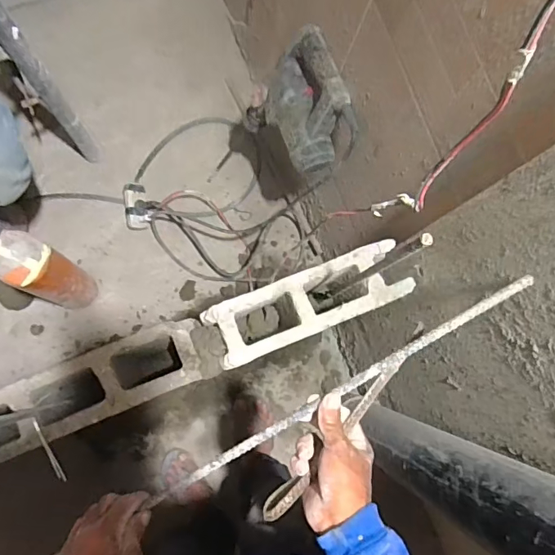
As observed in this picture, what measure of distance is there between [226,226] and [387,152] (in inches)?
26.11

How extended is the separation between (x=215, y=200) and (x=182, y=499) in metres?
0.82

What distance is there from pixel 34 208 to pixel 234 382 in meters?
0.76

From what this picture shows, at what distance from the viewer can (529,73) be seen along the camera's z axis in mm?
451

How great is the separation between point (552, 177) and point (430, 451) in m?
0.42

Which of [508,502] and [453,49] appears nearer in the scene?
[508,502]

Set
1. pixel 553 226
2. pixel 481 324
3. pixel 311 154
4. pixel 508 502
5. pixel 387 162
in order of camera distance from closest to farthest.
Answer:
pixel 553 226 < pixel 508 502 < pixel 481 324 < pixel 387 162 < pixel 311 154

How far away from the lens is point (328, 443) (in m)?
0.45

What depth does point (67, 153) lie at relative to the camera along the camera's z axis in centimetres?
132.4

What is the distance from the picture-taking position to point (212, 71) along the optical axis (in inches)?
56.38

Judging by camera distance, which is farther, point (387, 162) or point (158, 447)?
point (158, 447)

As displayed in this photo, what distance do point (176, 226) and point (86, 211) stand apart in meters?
0.27

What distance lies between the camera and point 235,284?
1330 millimetres

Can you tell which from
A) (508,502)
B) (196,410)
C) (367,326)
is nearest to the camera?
(508,502)

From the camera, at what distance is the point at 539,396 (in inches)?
20.87

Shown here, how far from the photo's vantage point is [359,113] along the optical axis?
2.674 ft

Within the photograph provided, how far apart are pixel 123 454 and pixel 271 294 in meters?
0.83

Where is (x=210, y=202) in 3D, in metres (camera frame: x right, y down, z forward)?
(-0.192, -0.213, 1.342)

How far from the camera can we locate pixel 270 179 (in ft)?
4.56

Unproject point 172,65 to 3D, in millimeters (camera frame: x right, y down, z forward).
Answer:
(-318, -635, 1431)

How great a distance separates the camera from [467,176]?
23.57 inches

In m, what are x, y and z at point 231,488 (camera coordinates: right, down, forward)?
(-0.122, 0.557, 1.211)

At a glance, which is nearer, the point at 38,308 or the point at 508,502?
the point at 508,502
